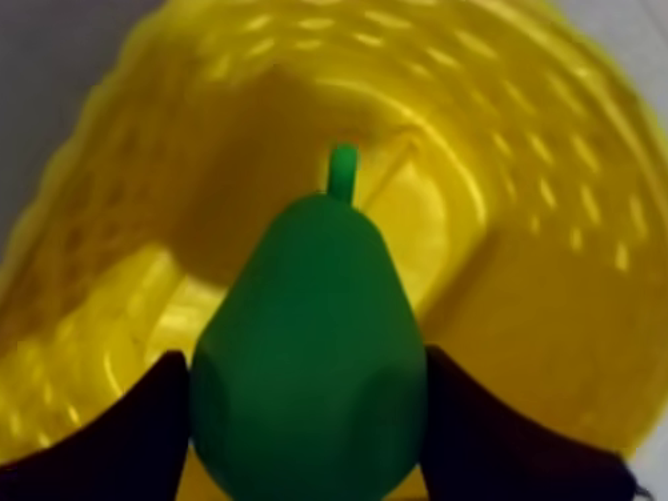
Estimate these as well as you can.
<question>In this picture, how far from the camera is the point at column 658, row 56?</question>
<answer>roughly 23.8 cm</answer>
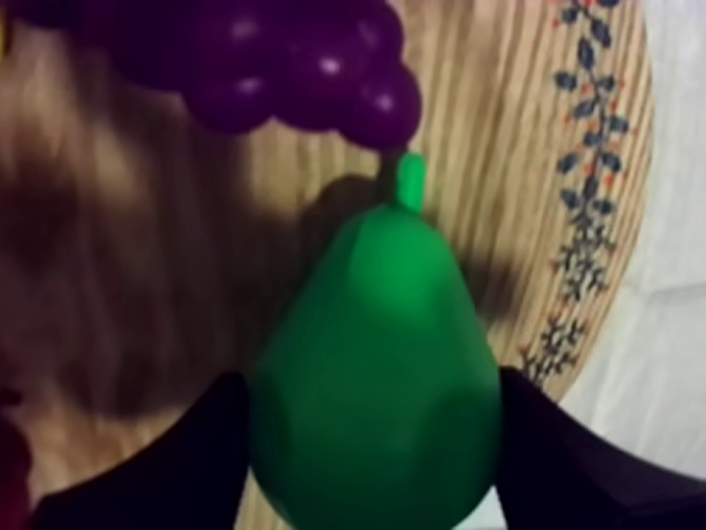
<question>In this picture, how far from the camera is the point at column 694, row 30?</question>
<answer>roughly 15.7 cm</answer>
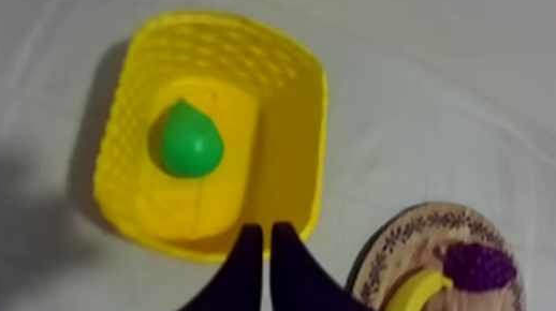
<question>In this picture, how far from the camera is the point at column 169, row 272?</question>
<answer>roughly 40.8 cm</answer>
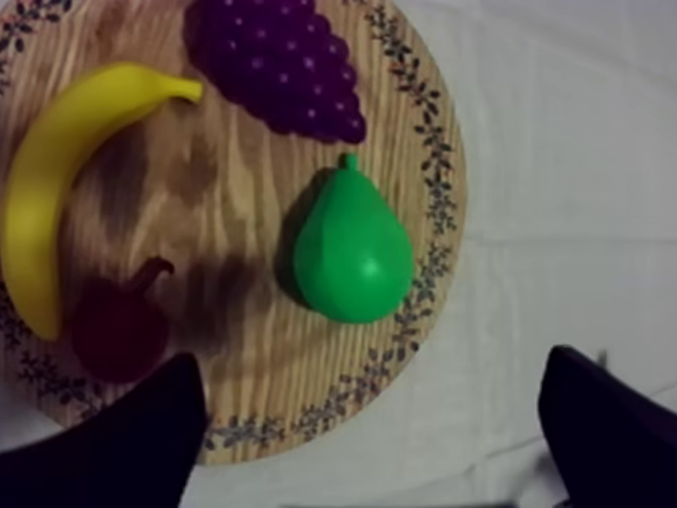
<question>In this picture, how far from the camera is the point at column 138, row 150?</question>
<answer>roughly 27.0 cm</answer>
